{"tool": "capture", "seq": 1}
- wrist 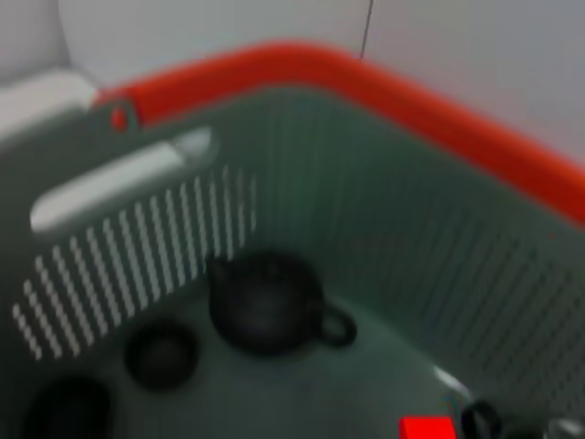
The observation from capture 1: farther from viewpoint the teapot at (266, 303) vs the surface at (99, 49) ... The surface at (99, 49).
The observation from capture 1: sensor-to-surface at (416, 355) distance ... 0.398 metres.
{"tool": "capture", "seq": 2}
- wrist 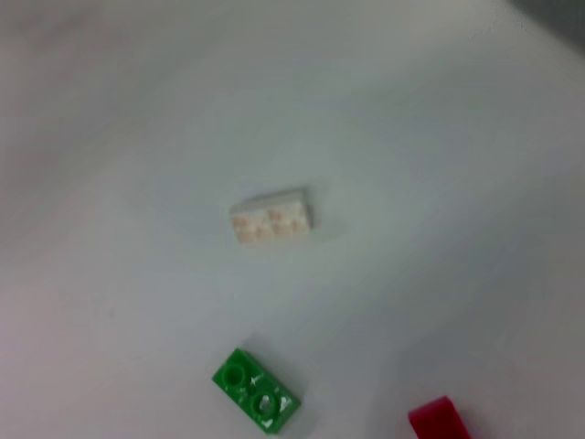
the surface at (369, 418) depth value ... 0.206 metres.
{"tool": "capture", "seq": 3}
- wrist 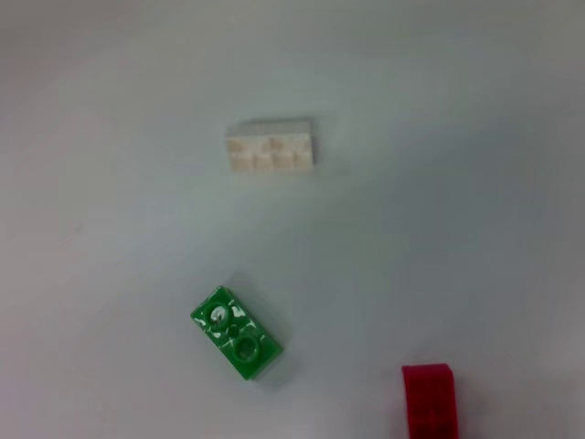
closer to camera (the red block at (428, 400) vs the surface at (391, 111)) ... The red block at (428, 400).
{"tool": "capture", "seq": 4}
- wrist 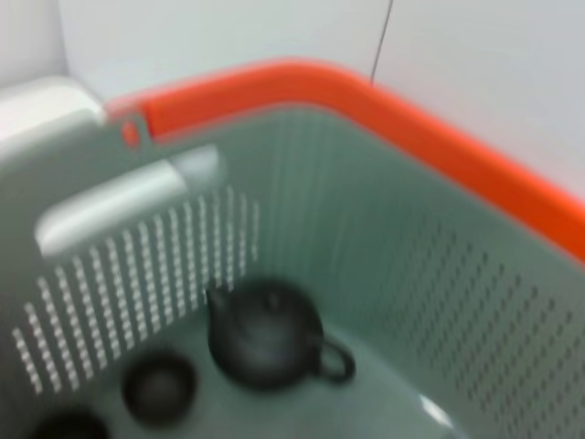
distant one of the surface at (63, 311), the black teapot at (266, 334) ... The black teapot at (266, 334).
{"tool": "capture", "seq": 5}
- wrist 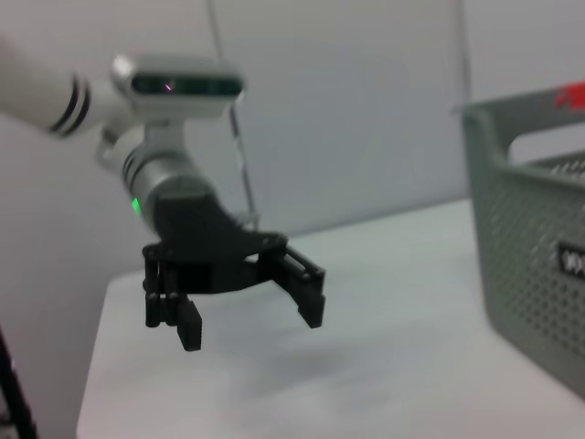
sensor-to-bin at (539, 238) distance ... 0.383 metres.
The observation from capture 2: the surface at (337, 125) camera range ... 0.253 metres.
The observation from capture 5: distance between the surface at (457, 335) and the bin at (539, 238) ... 0.134 metres.
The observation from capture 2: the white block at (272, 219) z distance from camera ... 0.234 metres.
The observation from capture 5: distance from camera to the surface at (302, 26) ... 0.794 metres.
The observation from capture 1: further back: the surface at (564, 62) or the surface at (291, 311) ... The surface at (291, 311).
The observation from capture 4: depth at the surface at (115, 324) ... 0.354 metres.
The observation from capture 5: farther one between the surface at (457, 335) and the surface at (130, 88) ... The surface at (457, 335).
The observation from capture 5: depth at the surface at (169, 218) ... 0.393 metres.
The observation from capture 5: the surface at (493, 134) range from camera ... 0.401 metres.
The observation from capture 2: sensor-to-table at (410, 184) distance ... 0.234 metres.
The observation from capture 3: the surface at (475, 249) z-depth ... 0.204 metres.
